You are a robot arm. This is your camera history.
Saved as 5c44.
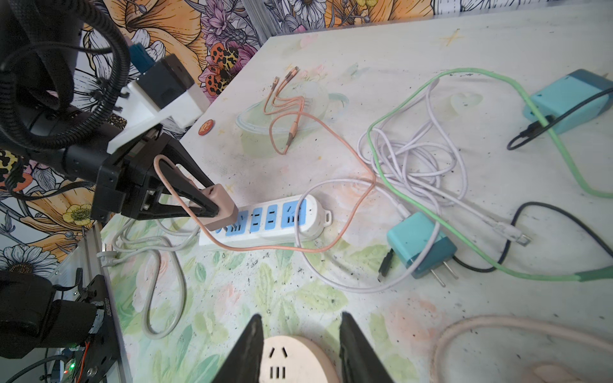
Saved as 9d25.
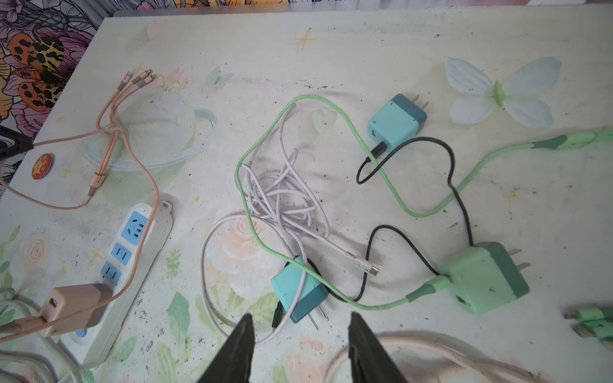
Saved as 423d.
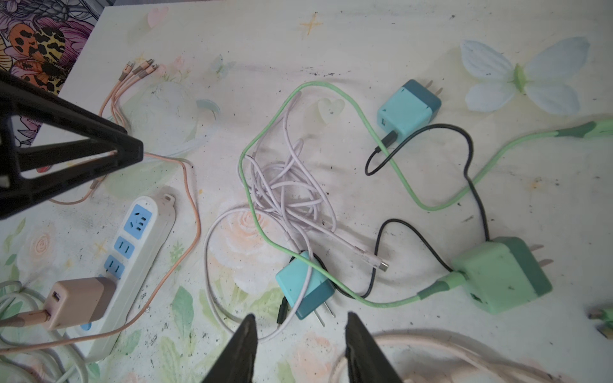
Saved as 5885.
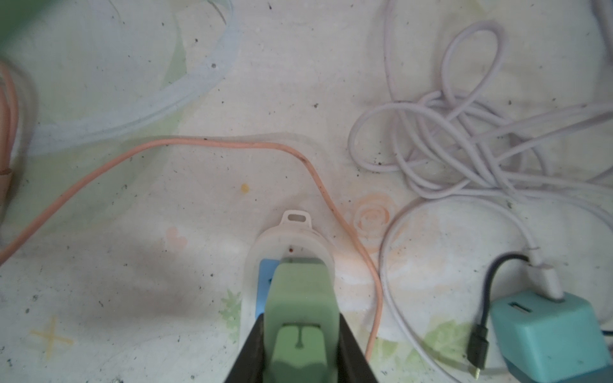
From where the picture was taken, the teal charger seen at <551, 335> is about 11.0 cm away.
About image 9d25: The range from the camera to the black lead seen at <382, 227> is 22.2 cm.
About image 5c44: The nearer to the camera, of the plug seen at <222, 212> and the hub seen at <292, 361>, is the hub.
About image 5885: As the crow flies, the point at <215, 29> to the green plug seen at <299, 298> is 16.4 cm.
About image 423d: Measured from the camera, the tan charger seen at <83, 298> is 22.4 cm away.
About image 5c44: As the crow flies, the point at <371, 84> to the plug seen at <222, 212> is 31.0 cm.
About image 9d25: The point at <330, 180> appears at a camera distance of 25.3 cm.
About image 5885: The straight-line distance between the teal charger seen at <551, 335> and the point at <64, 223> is 30.6 cm.
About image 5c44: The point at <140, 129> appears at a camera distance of 18.5 cm.
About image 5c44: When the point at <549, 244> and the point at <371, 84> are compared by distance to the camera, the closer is the point at <549, 244>.
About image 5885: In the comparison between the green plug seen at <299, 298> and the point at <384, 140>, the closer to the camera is the green plug seen at <299, 298>.
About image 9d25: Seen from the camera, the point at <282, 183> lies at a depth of 26.8 cm.
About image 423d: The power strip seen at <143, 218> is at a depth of 26.8 cm.
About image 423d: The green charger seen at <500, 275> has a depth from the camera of 15.8 cm.
